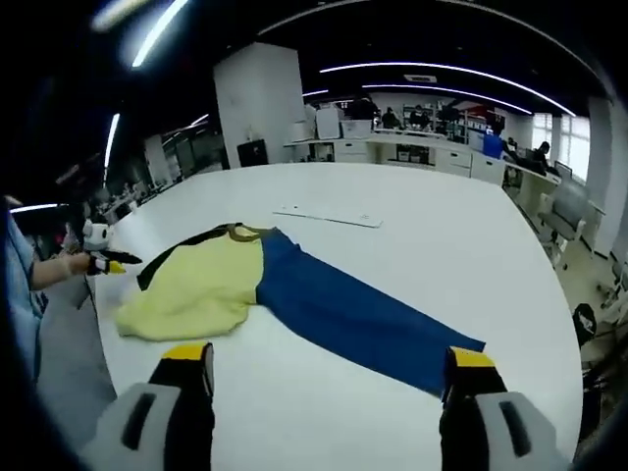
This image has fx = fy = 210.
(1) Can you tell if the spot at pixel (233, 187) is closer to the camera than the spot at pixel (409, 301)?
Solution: no
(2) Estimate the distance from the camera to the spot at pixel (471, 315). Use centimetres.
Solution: Its depth is about 20.1cm.
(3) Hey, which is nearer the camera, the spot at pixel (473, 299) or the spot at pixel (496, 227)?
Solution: The spot at pixel (473, 299), by the look of it.
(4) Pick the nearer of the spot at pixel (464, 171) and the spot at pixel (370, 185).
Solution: I'd say the spot at pixel (370, 185).
